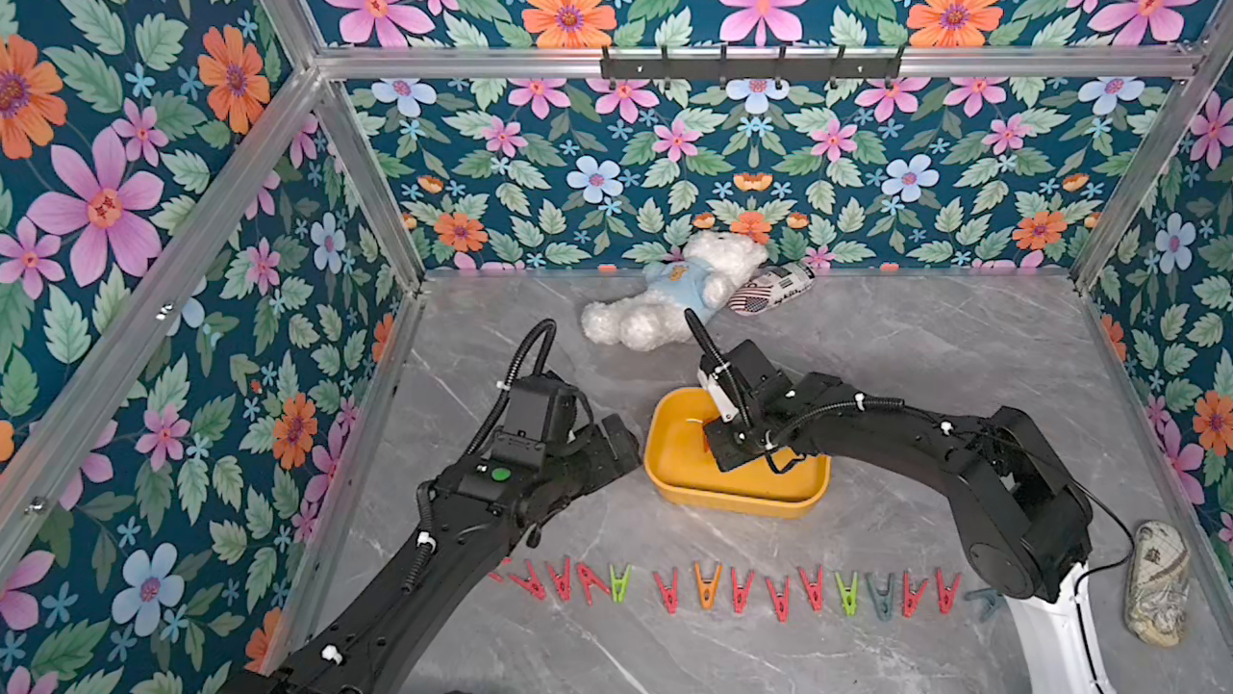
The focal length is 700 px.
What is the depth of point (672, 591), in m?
0.875
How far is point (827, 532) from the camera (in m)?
0.932
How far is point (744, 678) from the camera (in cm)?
82.0
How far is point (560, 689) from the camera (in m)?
0.815
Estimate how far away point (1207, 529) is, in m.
0.977
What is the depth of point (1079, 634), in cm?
59.3
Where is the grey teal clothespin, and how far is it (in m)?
(882, 601), 0.861 m
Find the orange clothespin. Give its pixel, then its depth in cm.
(706, 586), 87.4 cm
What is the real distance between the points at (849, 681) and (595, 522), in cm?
37.3
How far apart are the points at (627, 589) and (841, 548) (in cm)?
28.0
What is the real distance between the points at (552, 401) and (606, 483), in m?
0.148
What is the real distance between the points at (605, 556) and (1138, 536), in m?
0.686
